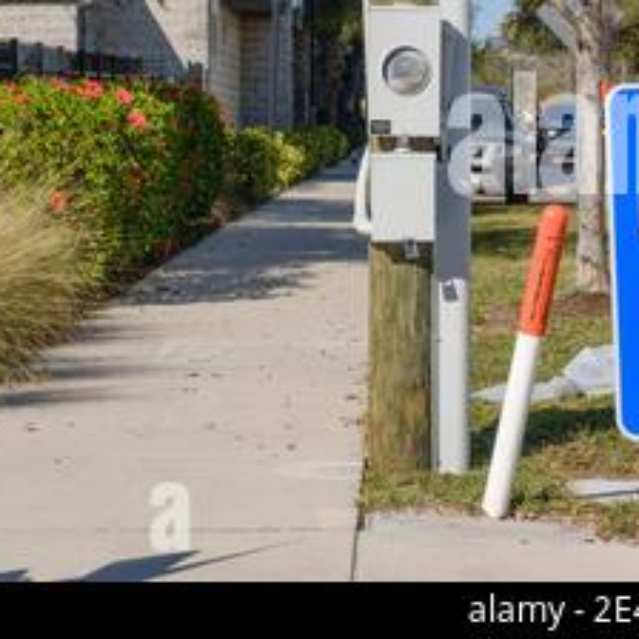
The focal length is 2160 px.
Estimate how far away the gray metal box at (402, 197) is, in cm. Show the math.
Edge pixels: (402, 151), (402, 243)
Real span: about 38.0 cm
Span in pixels = 243 - 151 = 92 px
Depth = focal length * real span / span in pixels = 2160 * 38.0 / 92 = 892.2 cm
